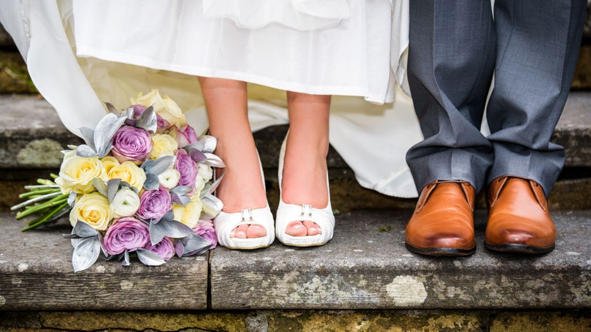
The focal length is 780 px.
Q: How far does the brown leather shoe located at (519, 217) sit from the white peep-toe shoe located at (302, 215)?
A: 32.8 cm.
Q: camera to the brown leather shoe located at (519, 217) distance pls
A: 114.9 cm.
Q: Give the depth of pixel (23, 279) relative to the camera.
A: 113.9 cm.
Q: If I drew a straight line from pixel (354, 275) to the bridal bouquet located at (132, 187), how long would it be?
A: 34.7 cm.
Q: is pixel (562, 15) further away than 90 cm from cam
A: Yes.
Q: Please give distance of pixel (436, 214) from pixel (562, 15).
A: 36.1 cm.
